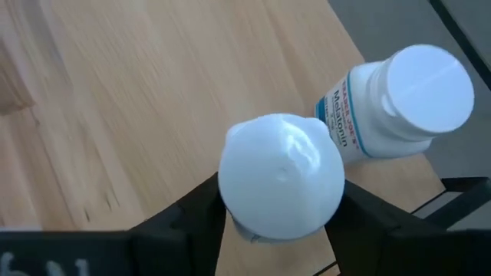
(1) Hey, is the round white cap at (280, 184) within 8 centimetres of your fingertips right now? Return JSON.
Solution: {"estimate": true}
